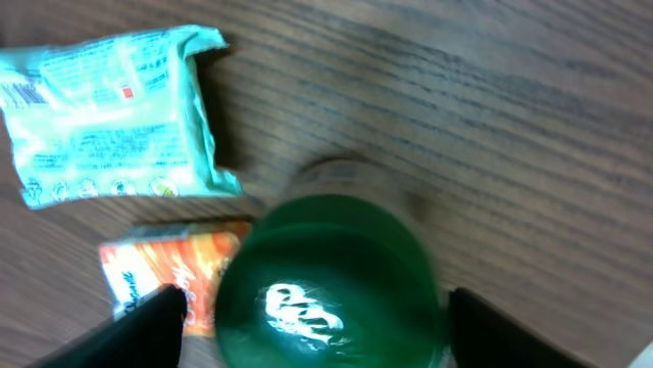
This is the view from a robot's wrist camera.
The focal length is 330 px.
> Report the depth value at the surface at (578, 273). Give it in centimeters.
16.0
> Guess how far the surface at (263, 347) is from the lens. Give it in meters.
0.085
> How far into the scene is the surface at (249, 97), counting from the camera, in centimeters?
16.0
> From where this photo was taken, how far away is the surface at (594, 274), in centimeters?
15.9
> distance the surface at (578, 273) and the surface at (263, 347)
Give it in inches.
6.2
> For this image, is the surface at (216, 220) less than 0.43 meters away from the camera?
Yes.
